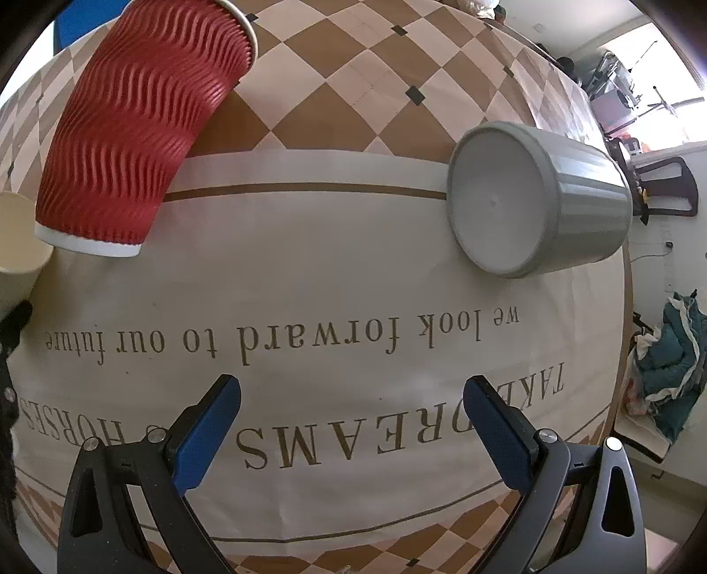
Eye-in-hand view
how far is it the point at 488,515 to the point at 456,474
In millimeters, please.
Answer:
102 mm
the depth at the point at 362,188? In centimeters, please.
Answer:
13.7 cm
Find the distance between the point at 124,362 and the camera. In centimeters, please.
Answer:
11.0 cm
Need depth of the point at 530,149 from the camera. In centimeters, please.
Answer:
7.8 cm
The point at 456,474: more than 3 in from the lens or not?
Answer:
yes
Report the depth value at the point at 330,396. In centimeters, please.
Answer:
13.8 cm
